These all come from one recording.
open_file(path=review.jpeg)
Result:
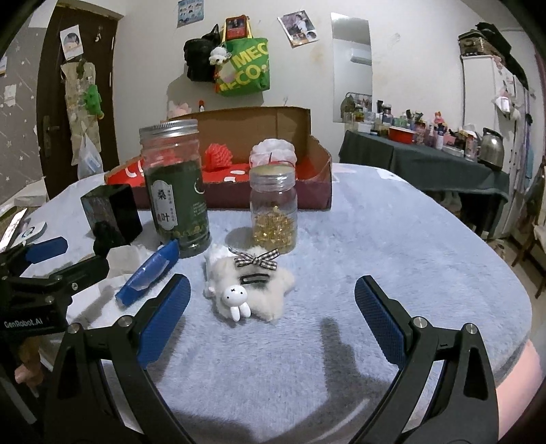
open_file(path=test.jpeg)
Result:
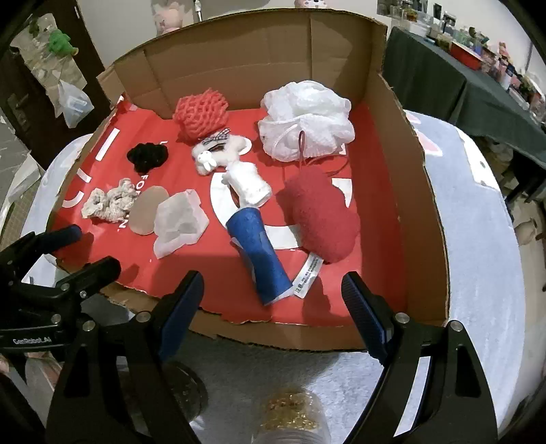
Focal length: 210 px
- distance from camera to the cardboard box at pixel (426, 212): 10 centimeters
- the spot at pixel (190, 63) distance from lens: 20 centimeters
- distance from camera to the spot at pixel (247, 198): 17 centimeters
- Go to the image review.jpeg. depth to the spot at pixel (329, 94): 123 centimeters
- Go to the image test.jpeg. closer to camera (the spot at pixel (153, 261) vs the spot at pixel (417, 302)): The spot at pixel (417, 302)
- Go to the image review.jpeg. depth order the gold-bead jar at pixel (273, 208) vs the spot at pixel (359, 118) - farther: The spot at pixel (359, 118)
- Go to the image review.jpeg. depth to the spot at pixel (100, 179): 47 centimeters
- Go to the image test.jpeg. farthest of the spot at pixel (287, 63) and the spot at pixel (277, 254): The spot at pixel (287, 63)
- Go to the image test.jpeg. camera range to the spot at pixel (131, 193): 19 centimeters
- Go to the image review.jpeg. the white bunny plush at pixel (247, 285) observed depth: 14 centimeters
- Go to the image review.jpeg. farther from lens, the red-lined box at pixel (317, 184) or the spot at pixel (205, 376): The red-lined box at pixel (317, 184)
